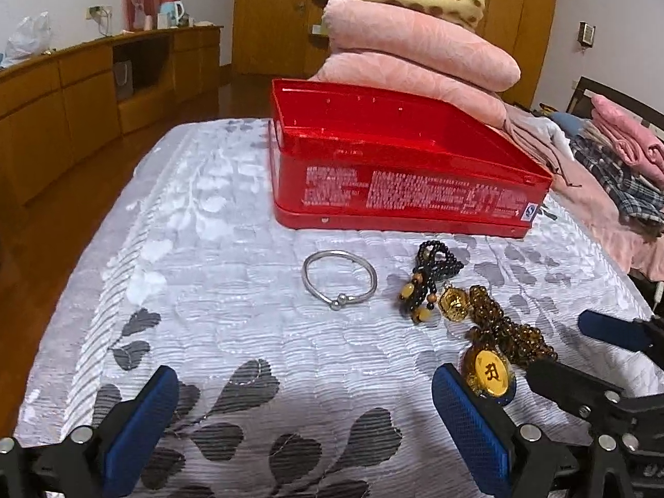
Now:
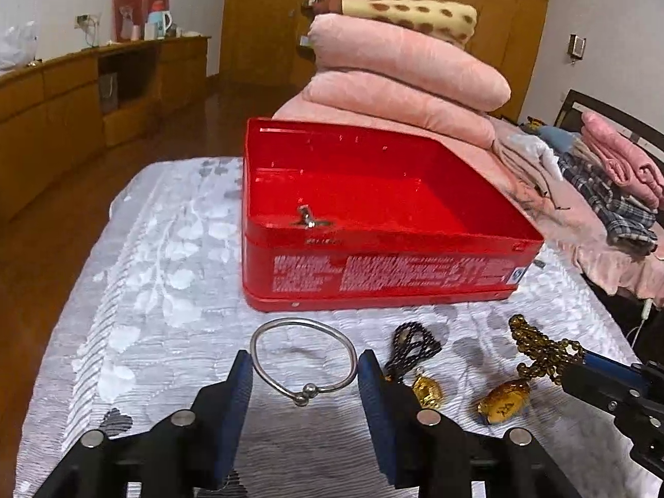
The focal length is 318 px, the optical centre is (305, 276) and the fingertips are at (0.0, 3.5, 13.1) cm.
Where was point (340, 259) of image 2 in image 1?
[366, 173]
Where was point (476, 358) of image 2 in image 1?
[497, 279]
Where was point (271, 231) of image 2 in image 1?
[304, 140]
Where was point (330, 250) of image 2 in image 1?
[357, 163]
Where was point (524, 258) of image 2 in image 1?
[535, 194]
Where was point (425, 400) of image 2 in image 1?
[451, 305]
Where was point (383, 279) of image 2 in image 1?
[406, 197]
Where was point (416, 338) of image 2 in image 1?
[439, 257]
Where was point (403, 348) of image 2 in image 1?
[428, 262]
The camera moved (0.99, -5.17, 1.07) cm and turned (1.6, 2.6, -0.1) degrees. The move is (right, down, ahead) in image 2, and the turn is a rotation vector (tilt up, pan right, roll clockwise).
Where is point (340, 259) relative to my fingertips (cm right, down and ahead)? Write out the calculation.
Same point in image 1: (366, 173)
Lens distortion: too large to triangulate
Depth by eye ≈ 18.9 cm
Right of the camera = (x - centre x) · depth / focal length = (340 - 305) · 18.9 / 318 = 2.1 cm
Down from the camera = (y - centre y) · depth / focal length = (259 - 276) · 18.9 / 318 = -1.0 cm
From the fingertips = (right, down, depth) - fingertips = (2.1, -1.0, 18.9) - (0.0, 3.5, 13.1) = (2.1, -4.5, 5.8) cm
Between the fingers? no
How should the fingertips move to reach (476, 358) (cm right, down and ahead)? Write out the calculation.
Same point in image 1: (497, 279)
Lens distortion: too large to triangulate
Depth by eye ≈ 20.3 cm
Right of the camera ≈ 12.5 cm
Down from the camera ≈ 6.0 cm
From the fingertips = (right, down, depth) - fingertips = (12.5, 6.0, 20.3) - (0.0, 3.5, 13.1) = (12.5, 2.5, 7.2) cm
Between the fingers? no
